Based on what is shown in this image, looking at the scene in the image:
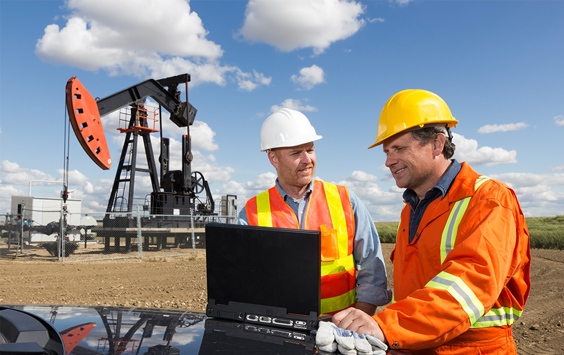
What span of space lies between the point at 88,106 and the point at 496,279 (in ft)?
44.3

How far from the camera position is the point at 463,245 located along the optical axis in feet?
5.45

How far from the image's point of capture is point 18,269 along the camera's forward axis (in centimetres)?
1159

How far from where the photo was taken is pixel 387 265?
1378 centimetres

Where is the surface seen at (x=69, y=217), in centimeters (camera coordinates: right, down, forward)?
(-983, 183, 1705)

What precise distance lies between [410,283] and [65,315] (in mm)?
1883

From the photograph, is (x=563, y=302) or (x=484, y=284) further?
(x=563, y=302)

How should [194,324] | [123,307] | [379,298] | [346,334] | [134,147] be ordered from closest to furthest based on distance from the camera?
[346,334] < [194,324] < [123,307] < [379,298] < [134,147]

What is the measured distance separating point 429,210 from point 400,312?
773 millimetres

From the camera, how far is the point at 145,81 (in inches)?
666

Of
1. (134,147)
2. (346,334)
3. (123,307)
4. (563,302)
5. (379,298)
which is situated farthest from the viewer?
(134,147)

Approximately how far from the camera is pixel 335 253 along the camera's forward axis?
2.61 metres

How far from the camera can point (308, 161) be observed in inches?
114

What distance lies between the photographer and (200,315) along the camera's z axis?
1.95 meters

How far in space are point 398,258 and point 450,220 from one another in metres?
0.62

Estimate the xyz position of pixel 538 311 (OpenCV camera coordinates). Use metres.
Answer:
(5.03, 2.63, 7.25)

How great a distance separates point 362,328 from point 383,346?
113 mm

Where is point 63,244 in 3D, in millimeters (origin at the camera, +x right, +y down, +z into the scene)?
(-7499, 2291, 12695)

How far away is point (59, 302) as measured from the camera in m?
7.22

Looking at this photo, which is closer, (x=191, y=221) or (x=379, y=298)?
(x=379, y=298)

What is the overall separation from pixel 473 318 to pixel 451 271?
21cm

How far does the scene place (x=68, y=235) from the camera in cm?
1480

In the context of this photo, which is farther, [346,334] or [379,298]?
[379,298]
